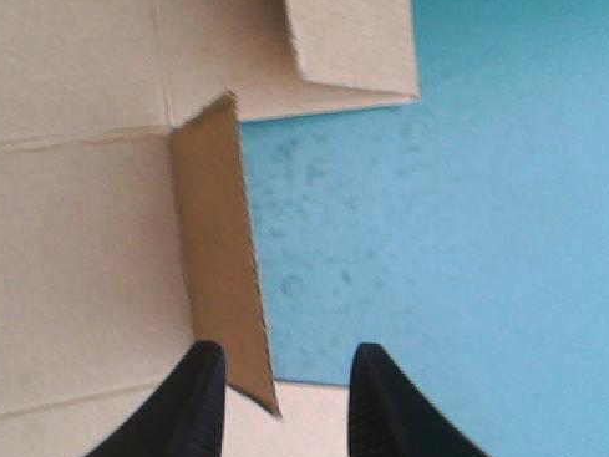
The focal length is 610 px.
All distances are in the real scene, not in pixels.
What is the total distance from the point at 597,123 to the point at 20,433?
0.270m

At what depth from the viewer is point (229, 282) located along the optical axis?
0.188 m

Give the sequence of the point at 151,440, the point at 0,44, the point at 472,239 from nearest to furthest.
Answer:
1. the point at 151,440
2. the point at 0,44
3. the point at 472,239

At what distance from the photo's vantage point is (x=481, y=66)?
0.868 ft

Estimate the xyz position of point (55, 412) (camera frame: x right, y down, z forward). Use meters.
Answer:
(-0.091, 0.067, 0.223)

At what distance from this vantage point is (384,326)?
25.8 centimetres

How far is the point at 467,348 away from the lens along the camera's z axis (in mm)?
271

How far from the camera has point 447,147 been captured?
262 mm

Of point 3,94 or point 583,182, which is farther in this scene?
point 583,182

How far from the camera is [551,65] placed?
0.901 ft

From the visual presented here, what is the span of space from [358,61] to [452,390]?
14.5 centimetres

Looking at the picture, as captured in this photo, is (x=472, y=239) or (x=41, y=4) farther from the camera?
(x=472, y=239)

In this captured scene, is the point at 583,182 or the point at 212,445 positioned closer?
the point at 212,445

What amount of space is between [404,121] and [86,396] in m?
0.164

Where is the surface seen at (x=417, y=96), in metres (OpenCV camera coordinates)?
(0.047, -0.055, 0.256)

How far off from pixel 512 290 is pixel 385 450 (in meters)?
0.203

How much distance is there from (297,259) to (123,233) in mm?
68

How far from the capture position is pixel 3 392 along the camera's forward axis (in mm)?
217

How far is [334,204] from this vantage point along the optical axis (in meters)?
0.248

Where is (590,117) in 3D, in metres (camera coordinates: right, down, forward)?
(0.128, -0.050, 0.282)

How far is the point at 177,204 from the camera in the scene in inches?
9.01

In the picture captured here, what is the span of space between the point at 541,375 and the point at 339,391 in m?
0.097

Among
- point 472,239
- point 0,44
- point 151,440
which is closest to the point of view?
point 151,440
